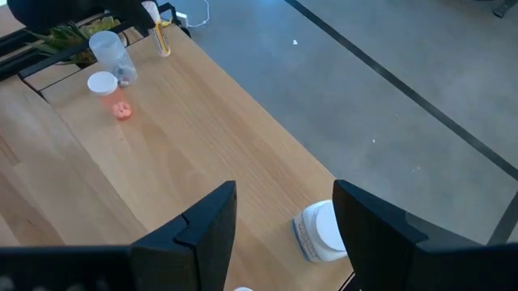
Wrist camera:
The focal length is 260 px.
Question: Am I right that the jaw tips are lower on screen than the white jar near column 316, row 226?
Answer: no

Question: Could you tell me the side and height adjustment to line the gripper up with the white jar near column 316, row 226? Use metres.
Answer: right: 0.030 metres, down: 0.078 metres

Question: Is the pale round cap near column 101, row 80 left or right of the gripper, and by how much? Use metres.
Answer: left: 0.177 metres

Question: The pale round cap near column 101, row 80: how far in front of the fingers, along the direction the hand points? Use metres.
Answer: 0.175 metres

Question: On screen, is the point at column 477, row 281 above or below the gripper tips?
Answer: below

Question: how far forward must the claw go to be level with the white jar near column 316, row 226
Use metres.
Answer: 0.078 metres

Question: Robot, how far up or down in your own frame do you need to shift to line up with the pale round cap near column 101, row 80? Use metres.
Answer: up: 0.026 metres

